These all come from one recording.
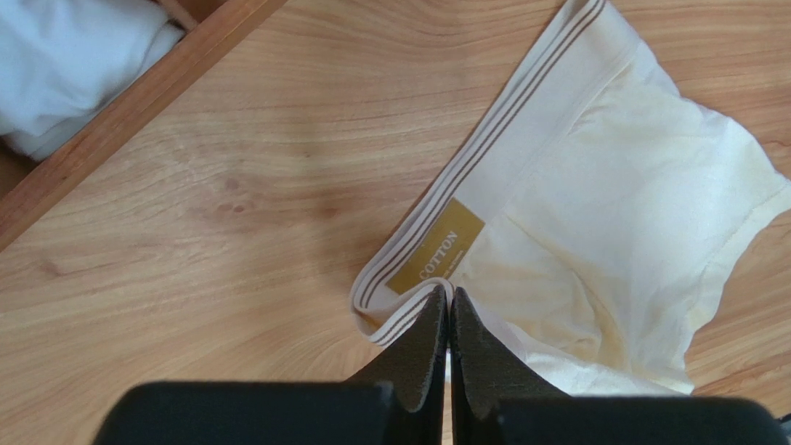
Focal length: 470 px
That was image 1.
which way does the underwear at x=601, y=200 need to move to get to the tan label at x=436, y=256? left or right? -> left
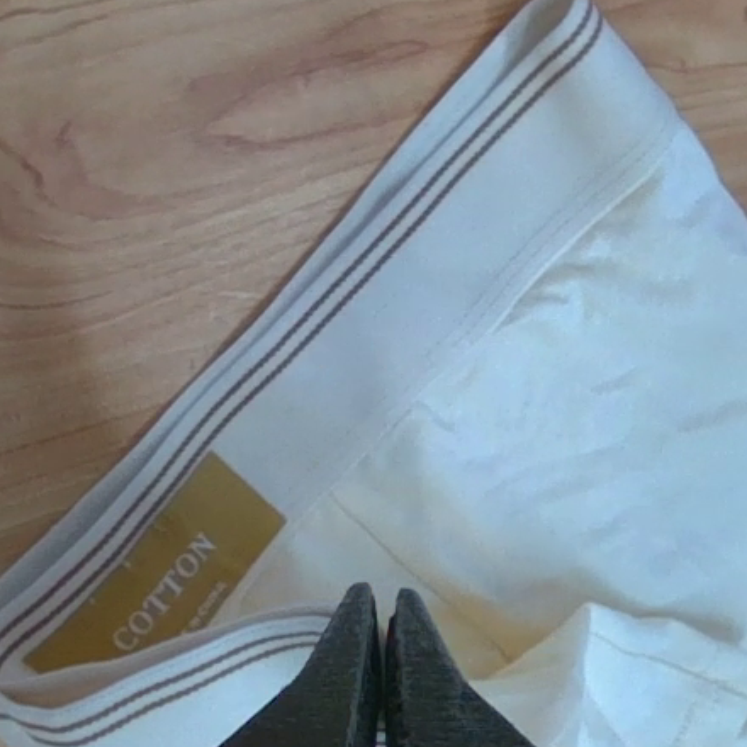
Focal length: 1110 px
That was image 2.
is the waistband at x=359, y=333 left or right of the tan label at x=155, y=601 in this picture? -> right
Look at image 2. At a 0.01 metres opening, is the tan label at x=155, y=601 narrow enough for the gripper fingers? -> nope
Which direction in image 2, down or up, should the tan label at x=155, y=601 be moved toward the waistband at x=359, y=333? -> up
